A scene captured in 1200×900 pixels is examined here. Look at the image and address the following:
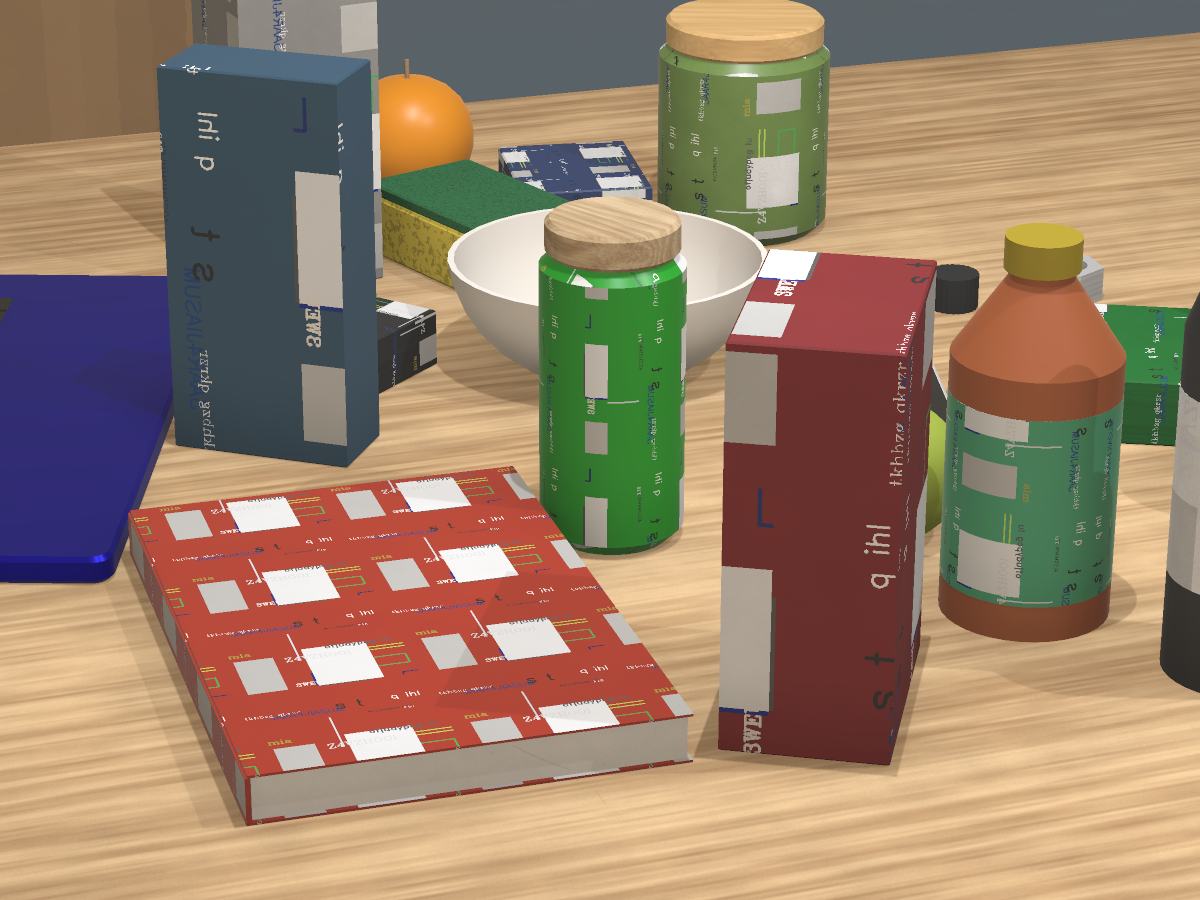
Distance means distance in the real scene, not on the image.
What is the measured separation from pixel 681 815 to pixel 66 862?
21.4cm

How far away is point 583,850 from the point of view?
1.14 metres

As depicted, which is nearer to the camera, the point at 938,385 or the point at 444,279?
the point at 938,385

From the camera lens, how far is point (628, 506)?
135.4cm

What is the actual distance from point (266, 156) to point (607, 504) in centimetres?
21.4

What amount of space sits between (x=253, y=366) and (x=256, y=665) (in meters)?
0.25

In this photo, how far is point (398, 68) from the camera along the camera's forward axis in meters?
5.14

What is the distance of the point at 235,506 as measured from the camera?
1.36 m

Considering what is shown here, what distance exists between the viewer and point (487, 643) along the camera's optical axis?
1.25 metres

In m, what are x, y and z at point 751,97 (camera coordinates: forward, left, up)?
(1.691, -0.077, 0.180)

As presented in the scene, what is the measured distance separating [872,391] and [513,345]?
1.296 feet

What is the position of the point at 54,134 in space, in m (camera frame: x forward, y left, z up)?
(3.893, 0.641, 0.371)

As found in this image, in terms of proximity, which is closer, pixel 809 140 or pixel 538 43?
pixel 809 140

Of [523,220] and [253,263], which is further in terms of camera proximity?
[523,220]

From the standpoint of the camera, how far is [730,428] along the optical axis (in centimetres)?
116.0

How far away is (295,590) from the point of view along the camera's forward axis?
1289 millimetres

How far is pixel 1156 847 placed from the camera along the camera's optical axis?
114.4 centimetres
